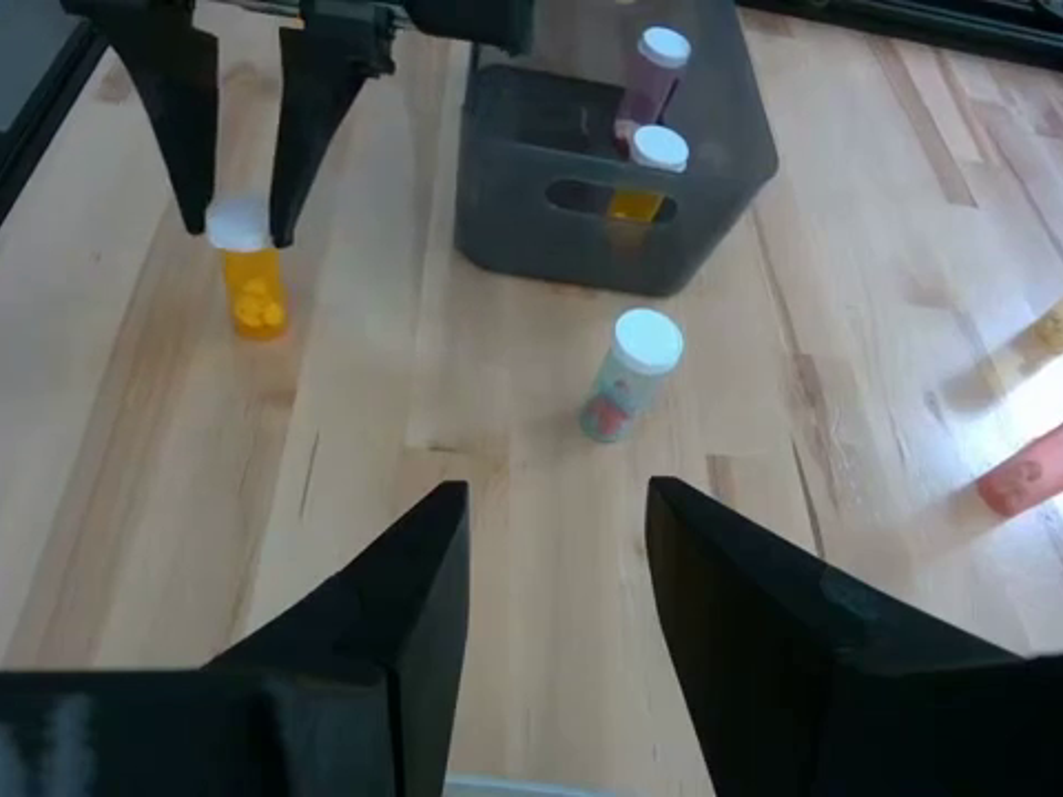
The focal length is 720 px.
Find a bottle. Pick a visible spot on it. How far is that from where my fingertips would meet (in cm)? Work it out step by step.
Where the fingertips would meet: at (577, 516), depth: about 10.9 cm
Bottle: at (235, 222), depth: about 25.7 cm
Ahead = object depth - fingertip depth = 25.7 - 10.9 = 14.8 cm
Right of the fingertips: about -10.8 cm
Down from the fingertips: about -8.0 cm
Straight-line distance = sqrt(ahead^2 + right^2 + down^2) = sqrt(14.8^2 + (-10.8)^2 + (-8.0)^2) = 20.0 cm
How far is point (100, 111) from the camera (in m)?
0.363
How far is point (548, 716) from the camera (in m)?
0.242
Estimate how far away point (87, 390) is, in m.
0.278
